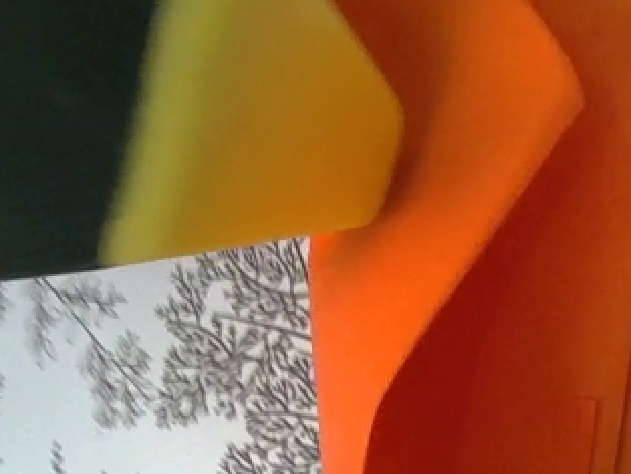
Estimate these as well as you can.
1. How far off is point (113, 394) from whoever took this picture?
That's 15.1 cm.
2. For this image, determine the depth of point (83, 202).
I'd say 6.9 cm.
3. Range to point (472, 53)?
Point (472, 53) sits about 10.9 cm away.
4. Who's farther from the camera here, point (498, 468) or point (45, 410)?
Looks like point (45, 410).
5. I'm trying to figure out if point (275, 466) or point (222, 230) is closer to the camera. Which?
Point (222, 230) is the nearer one.
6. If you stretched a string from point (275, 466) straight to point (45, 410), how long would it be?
It comes to 6.3 cm.
